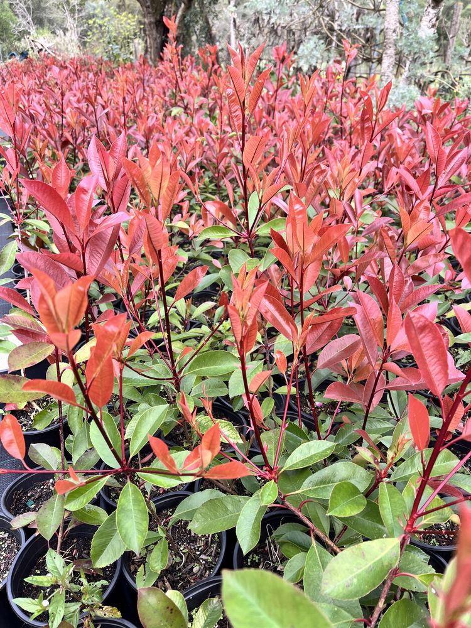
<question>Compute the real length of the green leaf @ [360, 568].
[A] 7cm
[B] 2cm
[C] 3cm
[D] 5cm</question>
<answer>A</answer>
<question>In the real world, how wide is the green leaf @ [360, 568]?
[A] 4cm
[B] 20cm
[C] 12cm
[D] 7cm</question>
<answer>A</answer>
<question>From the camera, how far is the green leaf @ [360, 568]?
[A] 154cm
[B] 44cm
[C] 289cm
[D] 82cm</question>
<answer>B</answer>
